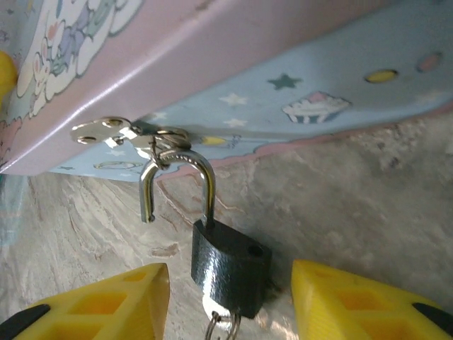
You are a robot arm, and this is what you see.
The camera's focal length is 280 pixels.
I need to know which of the silver hasp at (107, 130) and the padlock at (230, 268) is closer to the gripper fingertips. Tell me briefly.
Closest is the padlock.
up/down in my cam frame to face the silver stub at (212, 308)
Tell me briefly.
Move down in the image.
